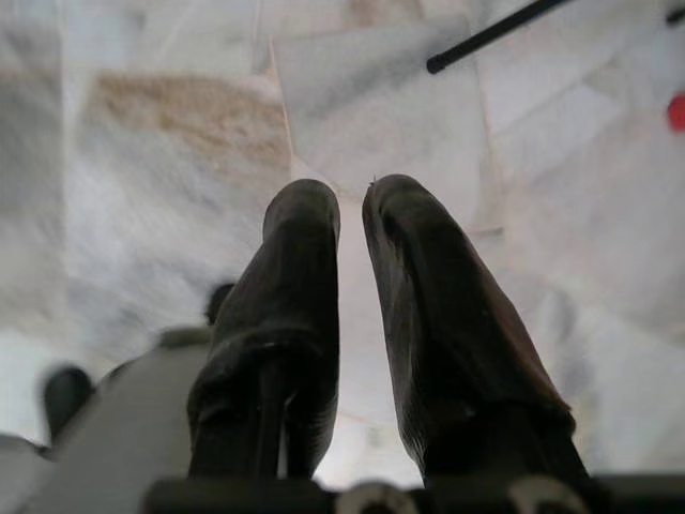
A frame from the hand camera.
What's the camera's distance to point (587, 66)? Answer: 78.8 centimetres
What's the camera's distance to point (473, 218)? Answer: 71.4 centimetres
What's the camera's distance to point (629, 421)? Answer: 82.0 centimetres
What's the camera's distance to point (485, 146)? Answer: 71.5 centimetres
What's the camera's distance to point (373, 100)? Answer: 67.4 centimetres
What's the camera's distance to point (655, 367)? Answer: 82.4 centimetres
